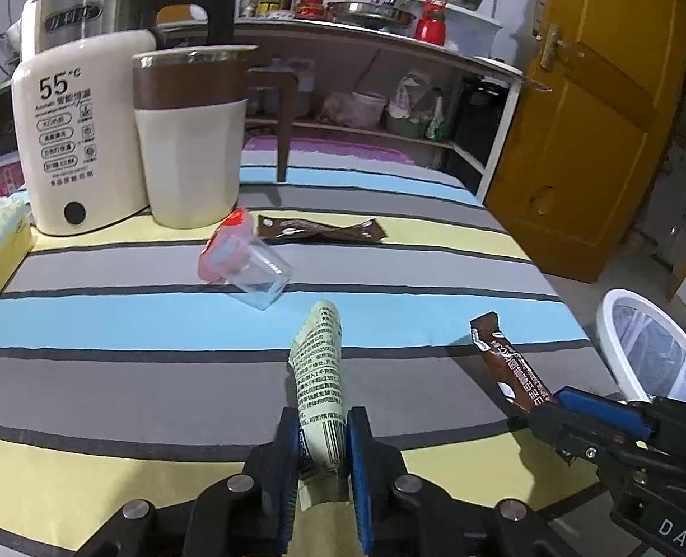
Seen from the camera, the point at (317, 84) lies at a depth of 1.123 meters.
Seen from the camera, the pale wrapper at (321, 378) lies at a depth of 0.114 meters.
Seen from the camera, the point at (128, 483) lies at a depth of 0.098 meters.
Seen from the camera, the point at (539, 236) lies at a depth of 1.237 meters.
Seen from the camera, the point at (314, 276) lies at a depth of 0.219 meters.
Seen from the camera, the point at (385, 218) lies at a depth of 0.300 meters.
